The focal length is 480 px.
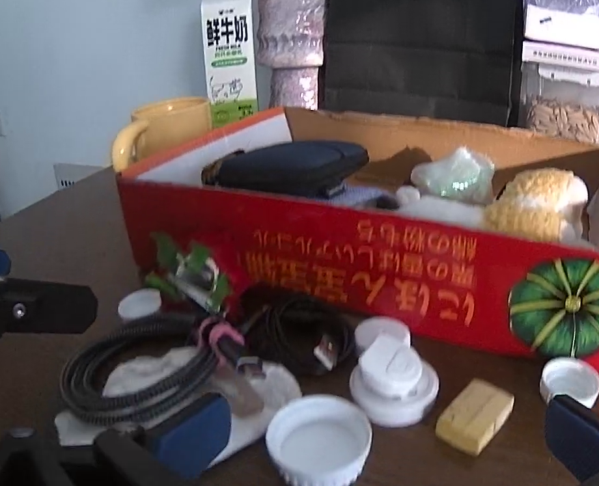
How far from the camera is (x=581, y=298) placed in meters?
0.19

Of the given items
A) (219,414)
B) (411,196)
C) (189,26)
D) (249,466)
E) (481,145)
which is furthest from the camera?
(189,26)

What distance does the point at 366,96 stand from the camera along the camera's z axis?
24.88 inches

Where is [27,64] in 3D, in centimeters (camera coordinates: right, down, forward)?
(-84.2, -54.5, 123.2)

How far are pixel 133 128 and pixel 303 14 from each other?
297 millimetres

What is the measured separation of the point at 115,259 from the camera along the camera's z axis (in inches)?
14.40

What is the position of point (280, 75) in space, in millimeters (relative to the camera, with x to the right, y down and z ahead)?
(-35, -247, 689)

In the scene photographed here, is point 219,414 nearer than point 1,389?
Yes

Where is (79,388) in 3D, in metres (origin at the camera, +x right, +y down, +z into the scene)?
(-0.110, 0.067, 0.214)

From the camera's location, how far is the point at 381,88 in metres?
0.62

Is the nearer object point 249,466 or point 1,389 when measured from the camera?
point 249,466

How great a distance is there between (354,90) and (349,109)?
0.03m

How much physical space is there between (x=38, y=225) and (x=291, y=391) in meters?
0.37

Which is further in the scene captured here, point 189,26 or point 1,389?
point 189,26

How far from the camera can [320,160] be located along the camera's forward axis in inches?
12.20

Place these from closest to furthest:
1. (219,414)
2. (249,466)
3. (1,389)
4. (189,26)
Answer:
1. (219,414)
2. (249,466)
3. (1,389)
4. (189,26)

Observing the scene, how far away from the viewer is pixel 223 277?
0.26 meters

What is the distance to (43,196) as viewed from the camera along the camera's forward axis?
4.672 feet

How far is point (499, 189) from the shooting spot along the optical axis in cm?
41.1

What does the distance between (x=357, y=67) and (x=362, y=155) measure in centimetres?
34.1

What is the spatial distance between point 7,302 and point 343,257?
0.539 ft

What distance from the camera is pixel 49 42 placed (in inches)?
44.92

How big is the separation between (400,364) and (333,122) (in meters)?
0.32
